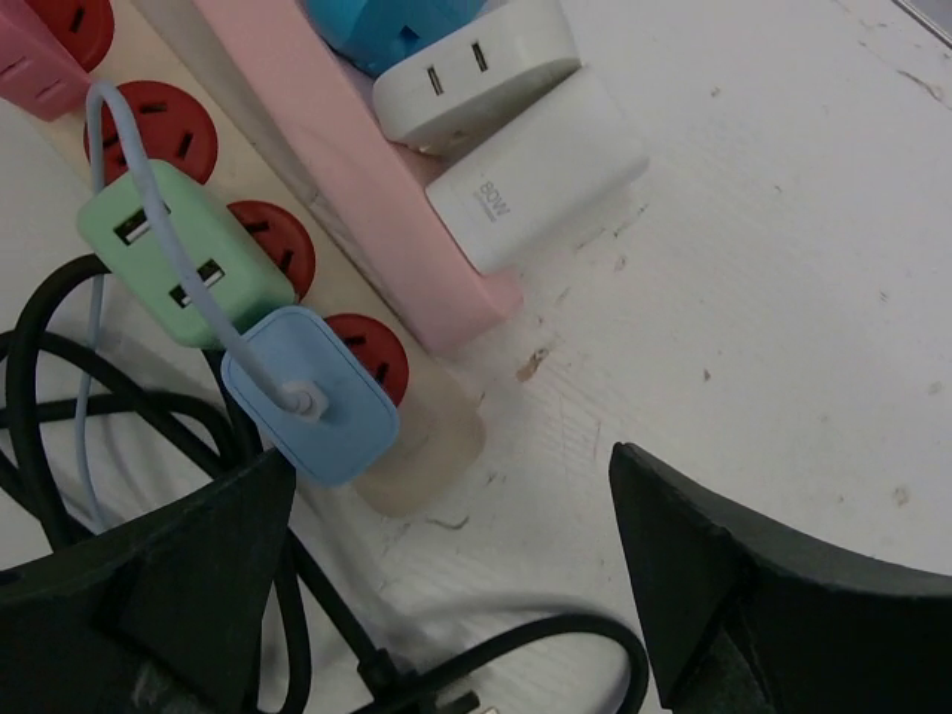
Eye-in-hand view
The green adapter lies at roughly 13.9 centimetres from the camera.
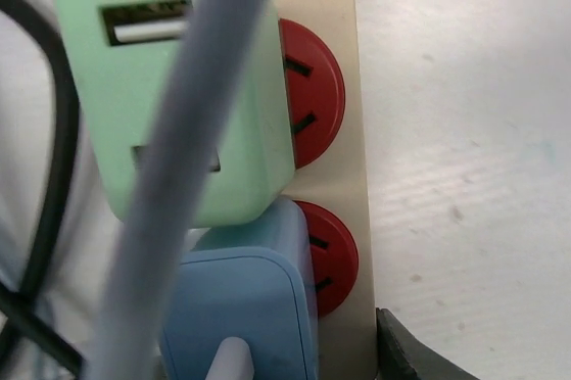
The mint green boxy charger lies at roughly 6.9 centimetres from the camera.
